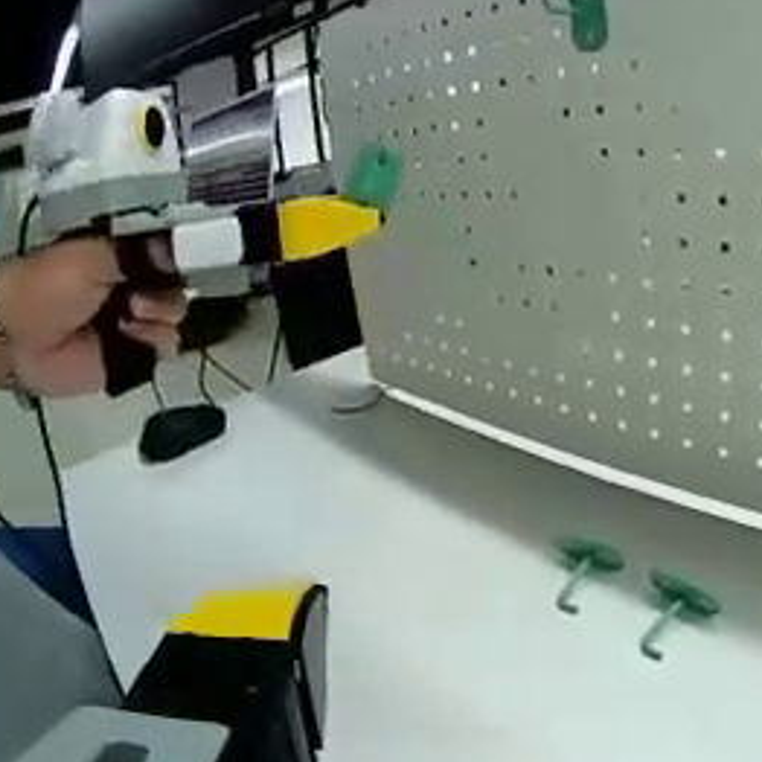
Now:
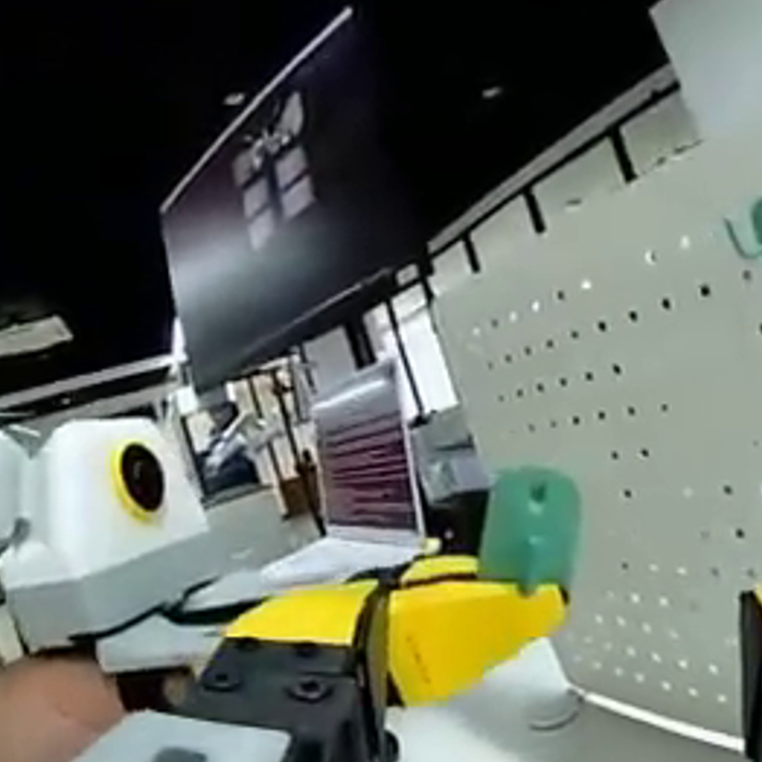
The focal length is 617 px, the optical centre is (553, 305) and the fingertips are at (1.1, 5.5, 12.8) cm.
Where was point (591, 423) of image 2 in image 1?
[426, 133]
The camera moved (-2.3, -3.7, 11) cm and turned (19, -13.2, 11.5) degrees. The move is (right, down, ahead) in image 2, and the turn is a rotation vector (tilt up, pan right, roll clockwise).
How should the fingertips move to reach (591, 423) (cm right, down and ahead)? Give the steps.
Match in image 1: (426, 133)
Lens distortion: too large to triangulate
Depth: about 37.8 cm
Right of the camera = (x - centre x) * depth / focal length = (591 - 553) * 37.8 / 617 = 2.3 cm
Down from the camera = (y - centre y) * depth / focal length = (423 - 305) * 37.8 / 617 = 7.2 cm
From the fingertips = (right, down, depth) - fingertips = (2.3, 7.2, 37.8) - (1.1, 5.5, 12.8) = (1.2, 1.7, 25.0) cm
Between the fingers? no
